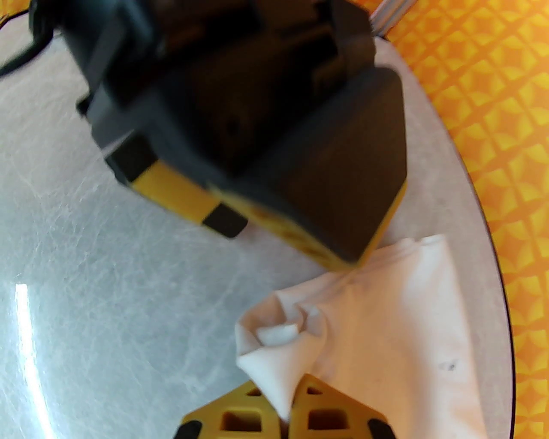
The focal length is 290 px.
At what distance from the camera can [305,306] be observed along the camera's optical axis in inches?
6.62

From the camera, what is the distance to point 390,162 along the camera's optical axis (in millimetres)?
67

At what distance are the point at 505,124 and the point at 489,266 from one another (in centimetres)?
19.3

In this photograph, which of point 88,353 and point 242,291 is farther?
point 242,291

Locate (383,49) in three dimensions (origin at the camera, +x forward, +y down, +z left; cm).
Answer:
(39.3, -32.5, -18.4)

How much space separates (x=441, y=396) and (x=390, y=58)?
483 mm

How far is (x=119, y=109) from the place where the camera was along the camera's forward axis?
0.042m

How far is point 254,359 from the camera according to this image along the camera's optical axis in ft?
0.240

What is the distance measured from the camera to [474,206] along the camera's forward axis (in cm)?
33.0

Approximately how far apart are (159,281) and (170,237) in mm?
28

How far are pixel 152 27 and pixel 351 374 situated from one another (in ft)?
0.633

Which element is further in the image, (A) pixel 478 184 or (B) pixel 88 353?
(A) pixel 478 184

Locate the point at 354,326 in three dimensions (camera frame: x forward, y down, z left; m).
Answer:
(0.179, 0.060, -0.051)

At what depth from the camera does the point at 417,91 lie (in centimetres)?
38.7

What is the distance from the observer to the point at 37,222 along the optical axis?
0.129 meters

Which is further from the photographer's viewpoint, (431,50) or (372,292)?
(431,50)

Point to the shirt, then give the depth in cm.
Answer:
(407, 321), 19.7 cm

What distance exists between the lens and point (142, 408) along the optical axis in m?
0.120

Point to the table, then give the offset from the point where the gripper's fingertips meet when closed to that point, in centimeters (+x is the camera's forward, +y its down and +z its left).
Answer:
(85, 257), offset (4.8, -3.6, 11.3)
